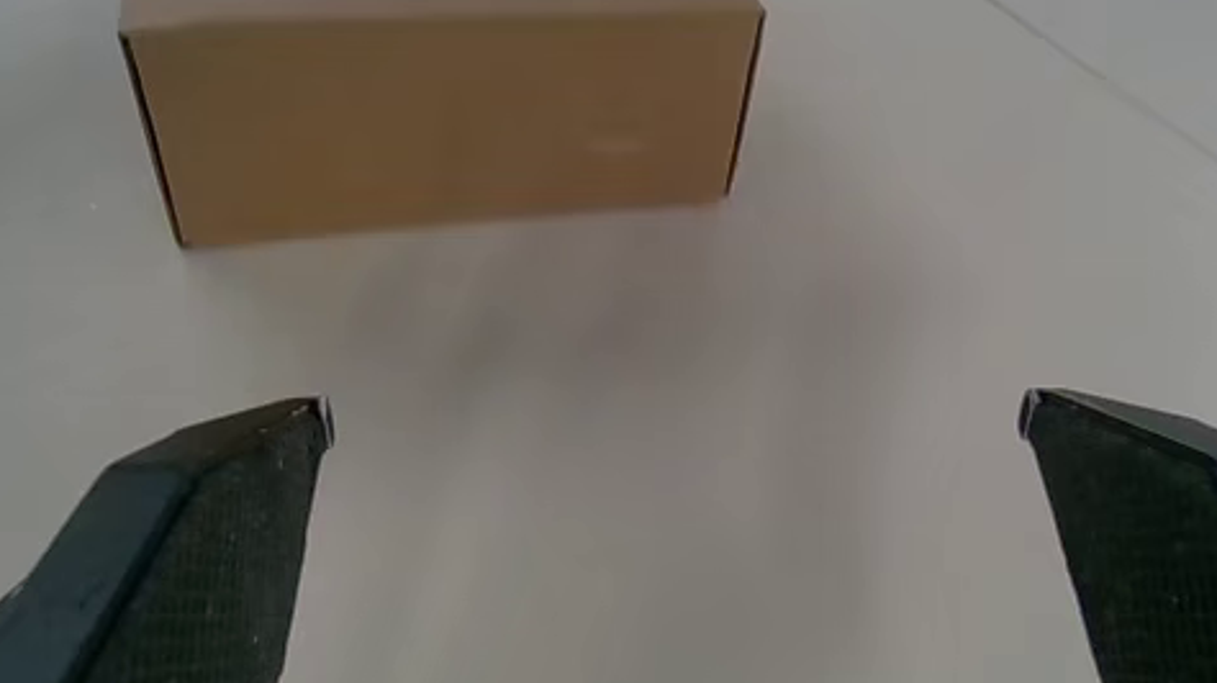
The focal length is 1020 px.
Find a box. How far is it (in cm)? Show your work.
Location: (437, 32)
Edge pixels: (121, 46), (758, 46)
Span in pixels = 758 - 121 = 637 px
Physical span ≈ 14.9 cm
Depth = focal length · physical span / span in pixels = 1020 · 14.9 / 637 = 23.9 cm
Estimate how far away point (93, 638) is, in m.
0.059
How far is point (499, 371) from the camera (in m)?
0.245
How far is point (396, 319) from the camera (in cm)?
25.5
